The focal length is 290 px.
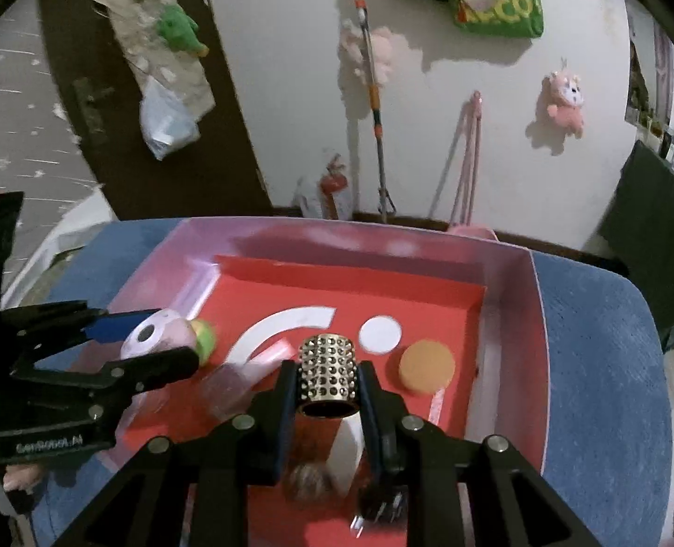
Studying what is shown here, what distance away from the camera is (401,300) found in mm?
230

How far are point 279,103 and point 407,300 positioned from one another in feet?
4.141

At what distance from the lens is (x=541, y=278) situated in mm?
234

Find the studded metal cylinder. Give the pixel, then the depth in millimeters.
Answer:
[328, 370], 107 millimeters

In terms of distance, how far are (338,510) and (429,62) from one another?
47.89 inches

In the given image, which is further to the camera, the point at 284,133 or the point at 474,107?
the point at 284,133

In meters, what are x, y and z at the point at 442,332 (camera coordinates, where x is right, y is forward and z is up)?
(0.081, 0.204, -0.044)

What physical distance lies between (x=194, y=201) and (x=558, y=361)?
4.066ft

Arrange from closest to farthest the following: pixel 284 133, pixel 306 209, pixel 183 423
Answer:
pixel 183 423, pixel 284 133, pixel 306 209

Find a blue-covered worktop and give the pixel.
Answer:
(601, 370)

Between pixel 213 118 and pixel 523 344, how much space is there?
1343 mm

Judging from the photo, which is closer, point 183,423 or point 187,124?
point 183,423

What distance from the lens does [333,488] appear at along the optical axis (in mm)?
129

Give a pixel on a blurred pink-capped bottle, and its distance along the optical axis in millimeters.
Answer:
(256, 370), 196 millimeters

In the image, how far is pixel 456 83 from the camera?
84.2cm

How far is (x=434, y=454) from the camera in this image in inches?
2.27

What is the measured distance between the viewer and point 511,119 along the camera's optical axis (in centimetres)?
84.9

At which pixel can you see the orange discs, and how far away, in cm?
(427, 368), 17.3 cm

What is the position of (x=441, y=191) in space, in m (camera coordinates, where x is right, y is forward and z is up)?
(0.478, 1.219, 0.382)

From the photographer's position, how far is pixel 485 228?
4.020 feet

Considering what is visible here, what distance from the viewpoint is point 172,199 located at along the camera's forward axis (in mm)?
947
